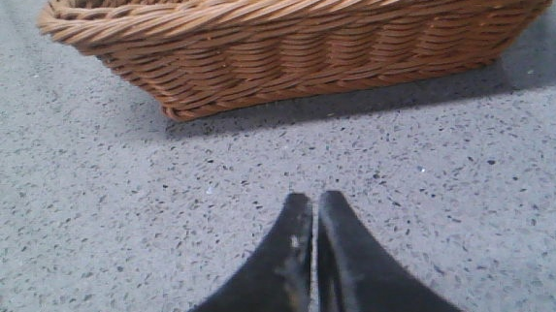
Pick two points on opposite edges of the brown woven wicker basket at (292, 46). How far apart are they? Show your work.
Real size ≈ 21.7 cm
Edges: (43, 10), (542, 10)
Size in pixels = 542 − 43 = 499 px
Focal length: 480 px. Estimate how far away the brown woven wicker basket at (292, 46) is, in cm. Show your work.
Distance from the camera = focal length × real size ÷ size in pixels = 480 × 21.7 ÷ 499 = 20.9 cm
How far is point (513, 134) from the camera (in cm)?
20.1
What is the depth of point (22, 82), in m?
0.304
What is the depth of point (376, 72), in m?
0.230
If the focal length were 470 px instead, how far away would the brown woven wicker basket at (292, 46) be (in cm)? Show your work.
Distance from the camera = focal length × real size ÷ size in pixels = 470 × 21.7 ÷ 499 = 20.4 cm
